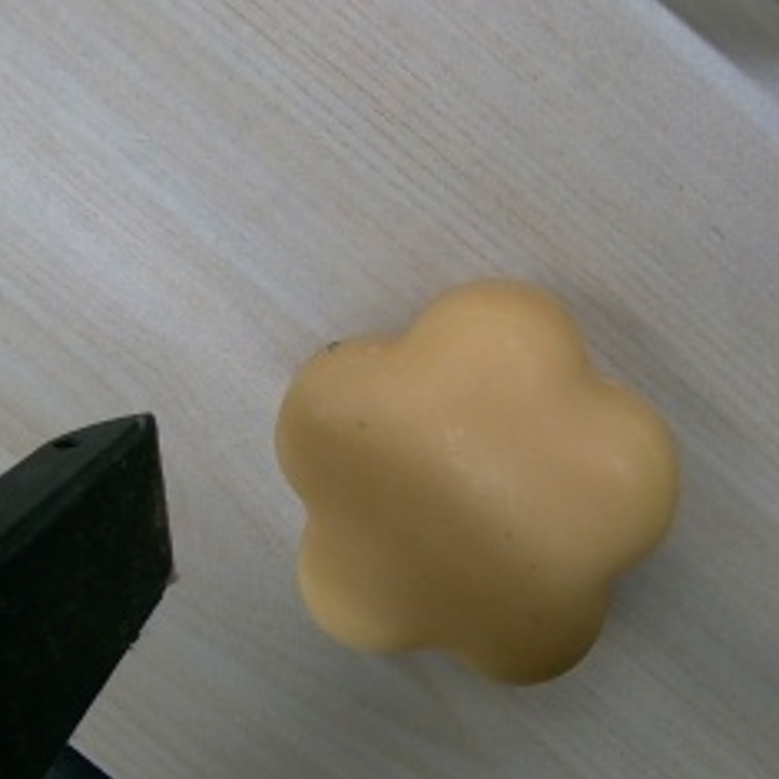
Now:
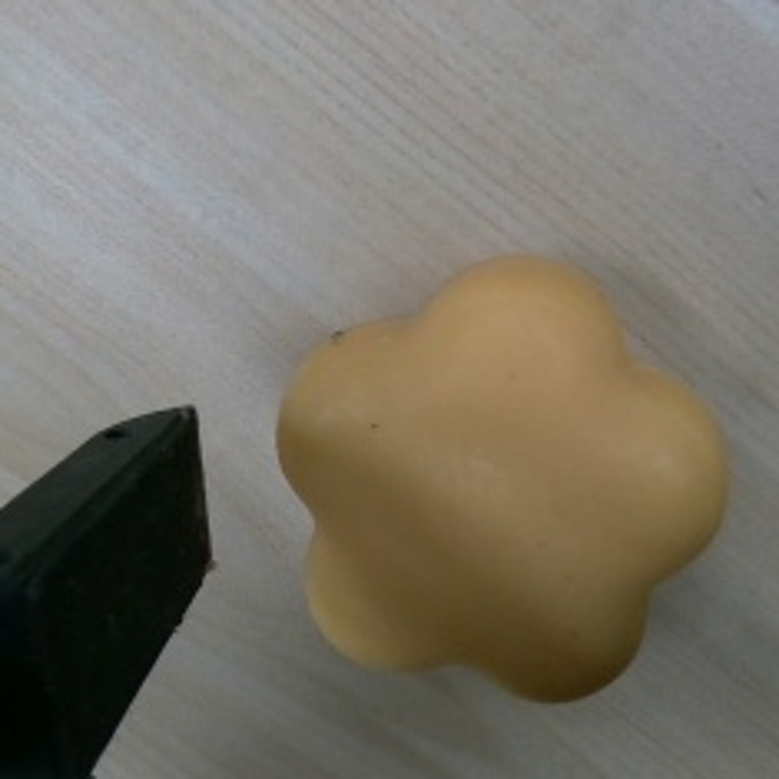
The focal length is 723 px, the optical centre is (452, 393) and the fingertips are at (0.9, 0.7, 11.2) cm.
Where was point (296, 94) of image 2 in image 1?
[304, 133]
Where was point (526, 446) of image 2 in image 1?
[497, 446]
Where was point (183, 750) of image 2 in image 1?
[178, 738]
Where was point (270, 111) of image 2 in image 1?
[280, 148]
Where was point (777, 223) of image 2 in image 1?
[732, 257]
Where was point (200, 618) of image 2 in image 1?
[199, 611]
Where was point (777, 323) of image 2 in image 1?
[733, 347]
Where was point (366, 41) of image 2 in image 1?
[368, 89]
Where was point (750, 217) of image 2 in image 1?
[709, 251]
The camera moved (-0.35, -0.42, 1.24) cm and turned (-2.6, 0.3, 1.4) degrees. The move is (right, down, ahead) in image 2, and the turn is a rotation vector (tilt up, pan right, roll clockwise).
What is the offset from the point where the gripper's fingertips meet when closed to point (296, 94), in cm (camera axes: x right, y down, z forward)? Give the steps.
Same point in image 1: (304, 133)
Lens distortion: small
With the camera's turn undone = (304, 133) rotated by (2.6, -0.3, -1.4) degrees = (291, 99)
Disparity in x = 291 - 296 = -5 px, too small to triangulate
Depth by eye ~ 12.1 cm
Right of the camera = (x - centre x) * depth / focal length = (296 - 452) * 12.1 / 723 = -2.6 cm
Down from the camera = (y - centre y) * depth / focal length = (94 - 393) * 12.1 / 723 = -5.0 cm
From the fingertips = (right, down, depth) - fingertips = (-2.6, -5.0, 12.1) - (0.9, 0.7, 11.2) = (-3.5, -5.7, 0.9) cm
If I closed now, would that point be between the fingertips? no
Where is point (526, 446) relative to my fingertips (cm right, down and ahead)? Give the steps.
Same point in image 1: (497, 446)
Lens distortion: small
With the camera's turn undone = (497, 446) rotated by (2.6, -0.3, -1.4) degrees = (494, 412)
Disparity in y = 412 - 446 = -34 px
Pixels from centre = 412 - 393 = 19 px
Depth = (focal length * move down - pixels from centre * move ahead) / disparity = (723 * (-0.42) - 19 * 1.24) / (-34) = (-303.66 - 23.56) / (-34) = -327.22 / (-34) = 9.6 cm
Right of the camera = (x - centre x) * depth / focal length = (526 - 452) * 9.6 / 723 = 1.0 cm
Down from the camera = (y - centre y) * depth / focal length = (446 - 393) * 9.6 / 723 = 0.7 cm
From the fingertips = (right, down, depth) - fingertips = (1.0, 0.7, 9.6) - (0.9, 0.7, 11.2) = (0.1, 0.0, -1.6) cm
If I closed now, would that point be between the fingertips? yes
